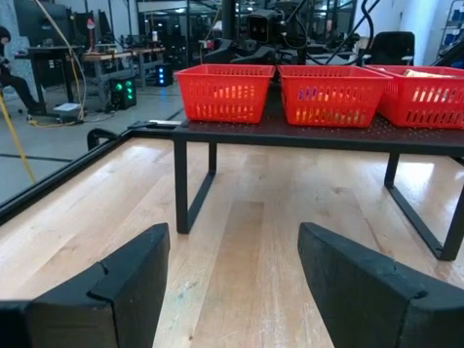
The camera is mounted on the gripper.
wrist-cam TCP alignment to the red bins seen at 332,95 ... 12.7cm to the right, then 2.3cm up.
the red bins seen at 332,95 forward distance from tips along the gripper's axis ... 25.6cm.
